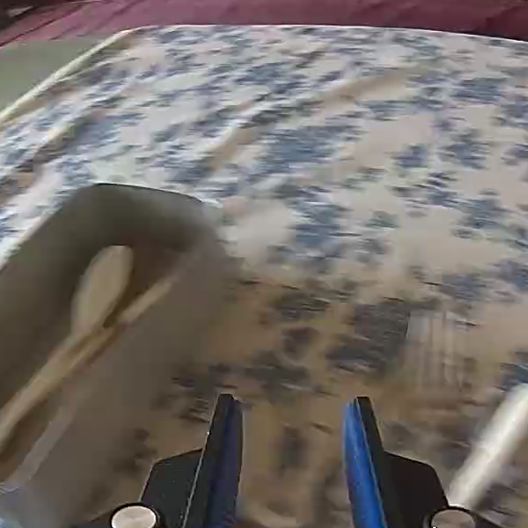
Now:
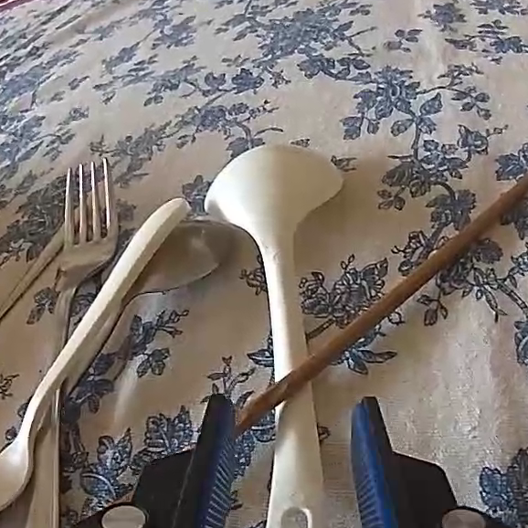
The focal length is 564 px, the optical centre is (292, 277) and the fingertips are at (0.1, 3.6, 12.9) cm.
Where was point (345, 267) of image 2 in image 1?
out of view
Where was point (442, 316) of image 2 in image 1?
out of view
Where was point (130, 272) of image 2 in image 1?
[505, 449]
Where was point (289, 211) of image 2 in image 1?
out of view
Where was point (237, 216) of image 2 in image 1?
out of view
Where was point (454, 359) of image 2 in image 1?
out of view
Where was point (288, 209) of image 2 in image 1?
out of view
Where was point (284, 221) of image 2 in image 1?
out of view
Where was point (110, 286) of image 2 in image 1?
[490, 457]
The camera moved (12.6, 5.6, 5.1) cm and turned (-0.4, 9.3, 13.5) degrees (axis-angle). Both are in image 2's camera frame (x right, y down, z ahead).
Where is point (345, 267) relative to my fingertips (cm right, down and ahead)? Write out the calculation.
Same point in image 1: out of view, so can't triangulate
Estimated depth ~ 19.6 cm
Right of the camera = (x - centre x) * depth / focal length = (345 - 292) * 19.6 / 564 = 1.8 cm
Down from the camera = (y - centre y) * depth / focal length = (267 - 277) * 19.6 / 564 = -0.3 cm
Offset = (right, down, depth) - fingertips = (1.8, -0.3, 19.6) - (0.1, 3.6, 12.9) = (1.7, -3.9, 6.7) cm
Between the fingers? no
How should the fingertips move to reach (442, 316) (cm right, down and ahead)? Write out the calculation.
Same point in image 1: out of view, so can't triangulate
Estimated depth ~ 17.4 cm
Right of the camera ~ 4.8 cm
Down from the camera ~ 1.2 cm
Offset = (right, down, depth) - fingertips = (4.8, 1.2, 17.4) - (0.1, 3.6, 12.9) = (4.7, -2.4, 4.5) cm
Between the fingers? no
